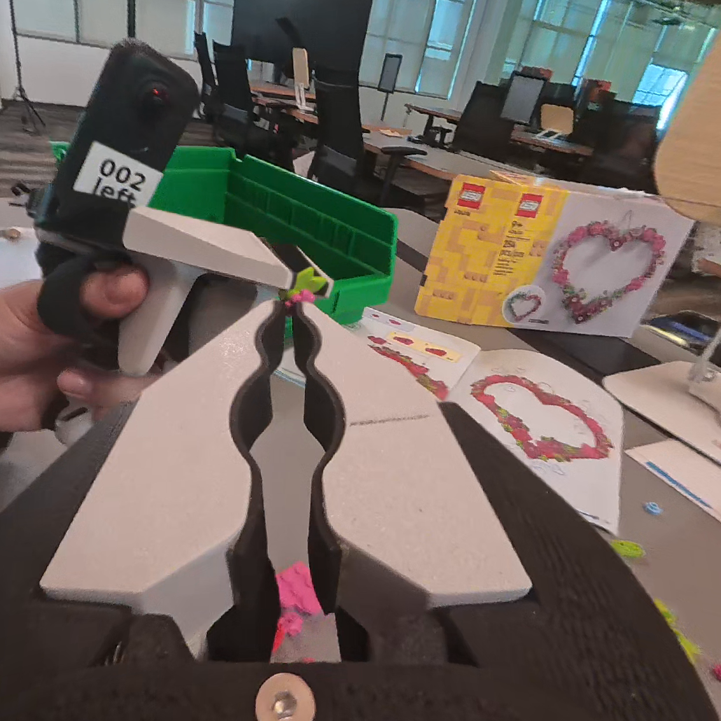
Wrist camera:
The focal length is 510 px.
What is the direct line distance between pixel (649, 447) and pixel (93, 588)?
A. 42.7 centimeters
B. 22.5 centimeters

A

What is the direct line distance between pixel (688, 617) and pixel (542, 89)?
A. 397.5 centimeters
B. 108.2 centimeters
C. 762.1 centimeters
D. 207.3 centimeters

A

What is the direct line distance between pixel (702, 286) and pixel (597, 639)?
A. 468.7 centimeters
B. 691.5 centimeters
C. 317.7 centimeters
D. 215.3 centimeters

A

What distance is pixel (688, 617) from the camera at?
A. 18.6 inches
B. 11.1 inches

B

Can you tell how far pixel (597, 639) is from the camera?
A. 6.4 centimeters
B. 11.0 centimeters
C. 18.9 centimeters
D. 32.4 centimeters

A

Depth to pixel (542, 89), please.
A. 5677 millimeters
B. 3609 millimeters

B

